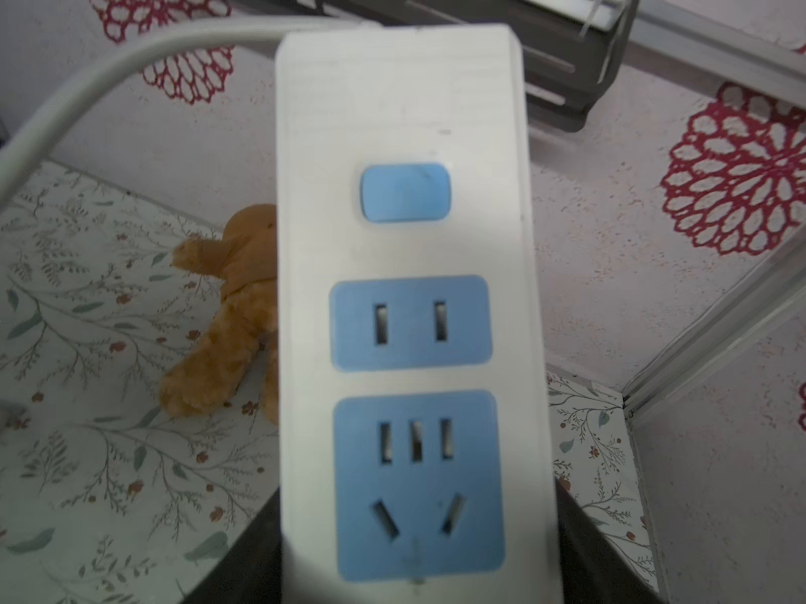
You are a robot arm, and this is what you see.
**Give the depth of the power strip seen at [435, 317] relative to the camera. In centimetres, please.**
7.6 centimetres

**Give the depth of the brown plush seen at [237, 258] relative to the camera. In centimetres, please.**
41.4 centimetres

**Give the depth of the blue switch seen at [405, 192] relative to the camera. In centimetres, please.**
7.8 centimetres

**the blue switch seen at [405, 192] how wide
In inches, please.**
0.5 inches

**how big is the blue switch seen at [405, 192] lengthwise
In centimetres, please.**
2.1 centimetres

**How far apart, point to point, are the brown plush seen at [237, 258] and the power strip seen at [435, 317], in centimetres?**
41.2 centimetres

